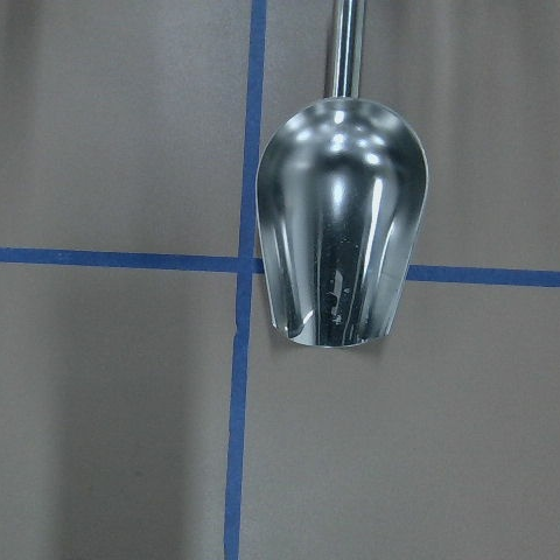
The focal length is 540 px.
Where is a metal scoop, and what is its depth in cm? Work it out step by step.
Position in the image: (341, 174)
Edges: (258, 173), (426, 173)
Apparent span = 426 - 258 = 168 px
Real span ~ 9.3 cm
Distance = focal length * real span / apparent span = 540 * 9.3 / 168 = 29.9 cm
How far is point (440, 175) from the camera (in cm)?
33.9
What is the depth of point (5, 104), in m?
0.36
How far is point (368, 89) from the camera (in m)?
0.34
